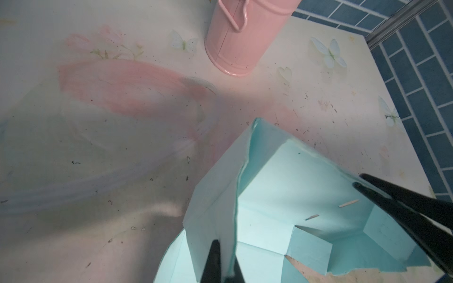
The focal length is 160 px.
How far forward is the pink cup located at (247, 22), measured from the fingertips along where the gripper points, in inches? Around 6.8 inches.
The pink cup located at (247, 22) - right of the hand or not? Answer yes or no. Yes.
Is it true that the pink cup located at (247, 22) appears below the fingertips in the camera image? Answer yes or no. No.
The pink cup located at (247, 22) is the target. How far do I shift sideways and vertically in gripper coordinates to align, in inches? Right by 1.4 inches, up by 5.3 inches.
